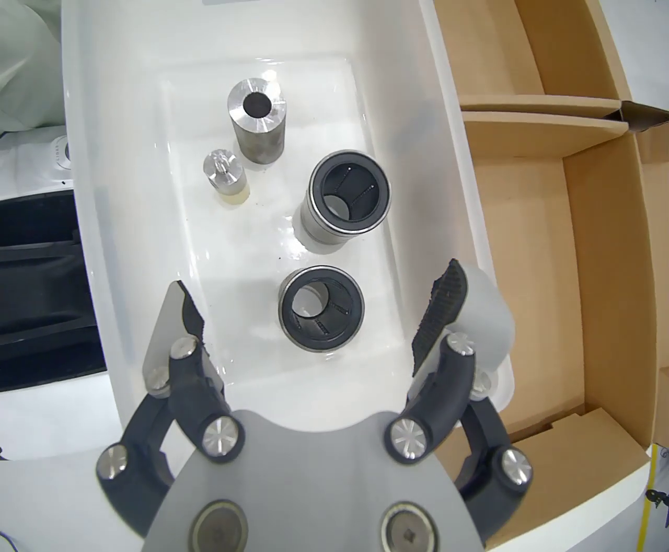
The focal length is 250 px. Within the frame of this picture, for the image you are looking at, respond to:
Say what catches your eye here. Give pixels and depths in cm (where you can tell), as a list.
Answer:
- upright metal sleeve [319,313]: 20.9 cm
- small stud [225,171]: 16.4 cm
- plain steel cylinder [256,119]: 16.4 cm
- clear tray [89,219]

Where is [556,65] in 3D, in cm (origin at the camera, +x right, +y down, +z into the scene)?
(24.9, -21.5, 23.5)

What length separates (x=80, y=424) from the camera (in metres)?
0.406

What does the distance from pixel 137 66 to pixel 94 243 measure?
6.96 inches

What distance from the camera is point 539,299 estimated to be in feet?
0.821

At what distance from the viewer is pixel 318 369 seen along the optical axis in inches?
8.64

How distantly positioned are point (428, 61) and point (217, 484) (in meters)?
0.202

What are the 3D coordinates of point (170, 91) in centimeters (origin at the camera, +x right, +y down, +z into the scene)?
(-12.9, -14.8, 20.2)

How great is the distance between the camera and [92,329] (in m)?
0.486

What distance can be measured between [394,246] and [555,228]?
0.191m

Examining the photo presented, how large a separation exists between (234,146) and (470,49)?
0.263 meters

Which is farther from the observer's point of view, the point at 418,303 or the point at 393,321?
the point at 393,321

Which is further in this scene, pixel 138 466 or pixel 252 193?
pixel 252 193

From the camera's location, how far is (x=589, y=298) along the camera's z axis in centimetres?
25.0

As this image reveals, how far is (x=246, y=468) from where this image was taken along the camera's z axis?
0.174ft

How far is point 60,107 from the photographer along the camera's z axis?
1.237 ft

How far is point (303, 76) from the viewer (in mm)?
219
